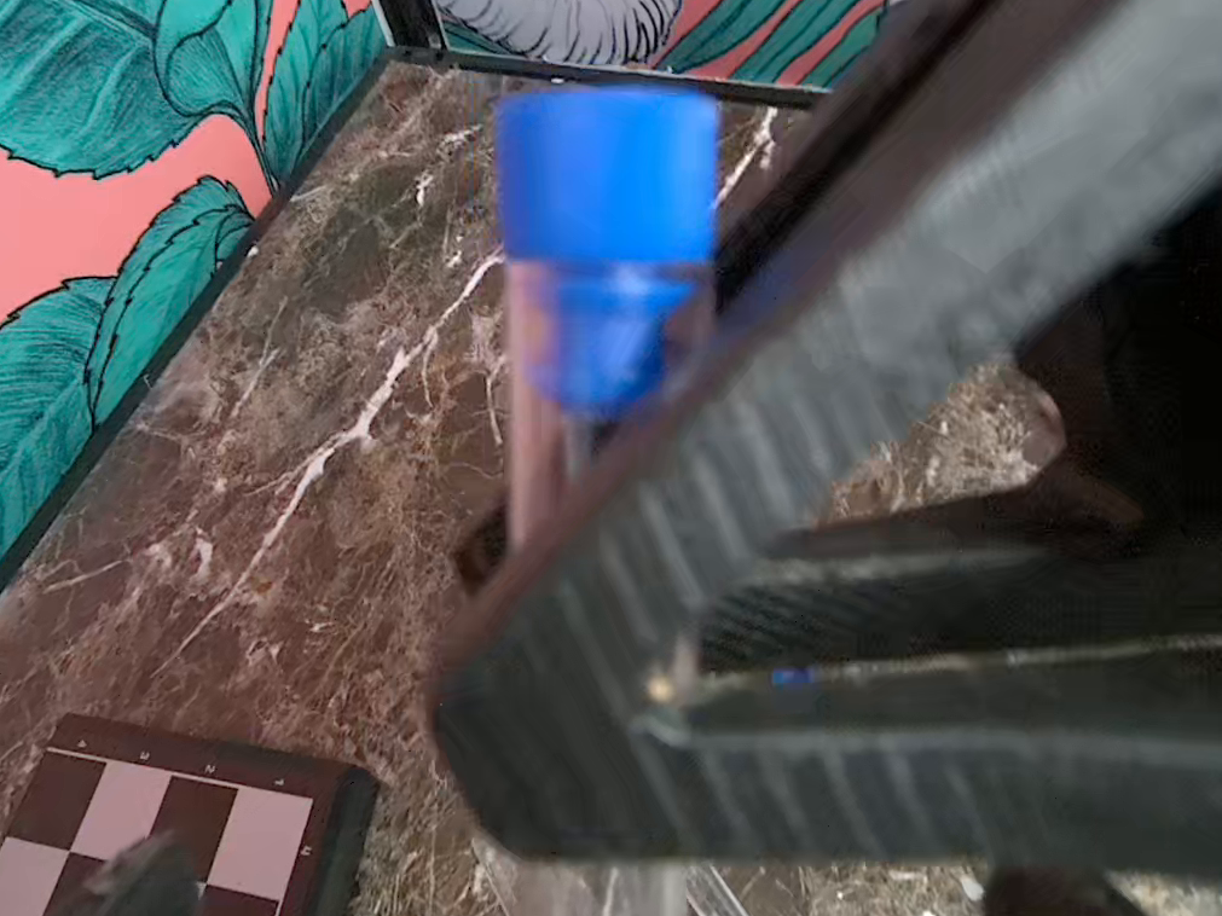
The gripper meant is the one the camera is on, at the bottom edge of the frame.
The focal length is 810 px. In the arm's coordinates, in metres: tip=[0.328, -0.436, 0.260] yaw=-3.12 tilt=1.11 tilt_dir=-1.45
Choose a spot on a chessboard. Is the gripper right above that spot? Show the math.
Chessboard: pixel (265, 816)
Where the gripper would land: (581, 869)
Offset right in the picture ≈ -0.165 m
Offset up in the picture ≈ 0.053 m
Picture right, in the arm's axes = (cos(yaw), sin(yaw)) = (cos(-3.12), sin(-3.12)) = (-1.000, -0.022)
Picture up, in the arm's axes = (-sin(yaw), cos(yaw)) = (0.022, -1.000)
Move = offset right * picture right + offset up * picture up = -0.165 * (-1.000, -0.022) + 0.053 * (0.022, -1.000) = (0.166, -0.049) m
Target = tip + move = (0.328, -0.436) + (0.166, -0.049) = (0.494, -0.485) m
Distance to move = sqrt(0.166^2 + (-0.049)^2) = 0.173 m
Lined up (within 0.02 m)? 0.173 >= 0.02, so no
